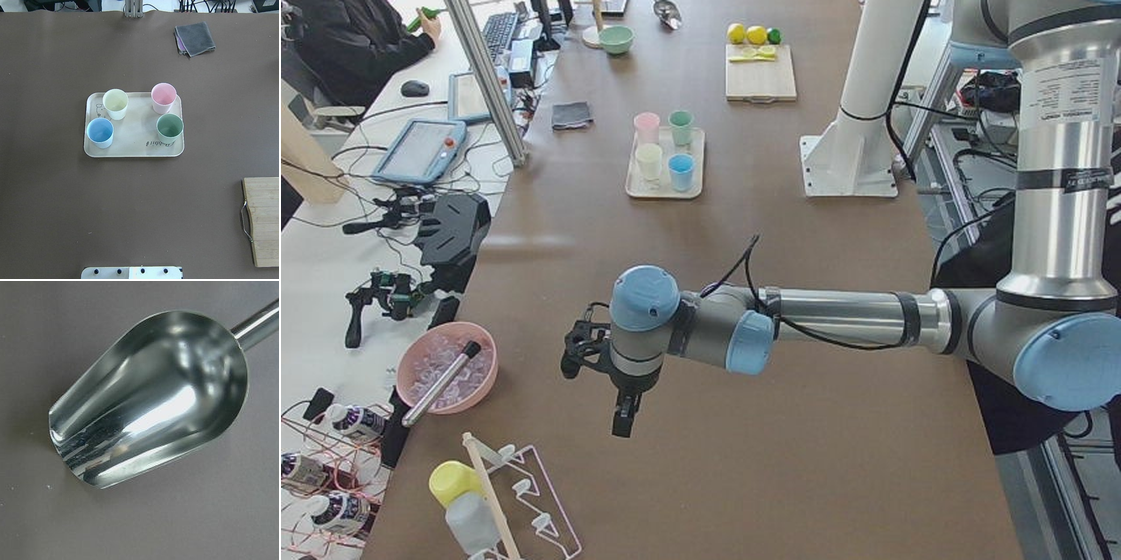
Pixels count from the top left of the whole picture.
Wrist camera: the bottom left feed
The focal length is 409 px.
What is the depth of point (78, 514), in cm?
31.6
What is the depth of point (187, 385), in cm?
29.6
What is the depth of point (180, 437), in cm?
29.8
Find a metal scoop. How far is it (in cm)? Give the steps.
Pixel: (153, 424)
Endpoints: (171, 310), (243, 403)
Span in the image = √((243 - 171)² + (403 - 310)²) = 118 px
Physical span ≈ 8.2 cm
Depth = focal length · physical span / span in the image = 409 · 8.2 / 118 = 28.4 cm
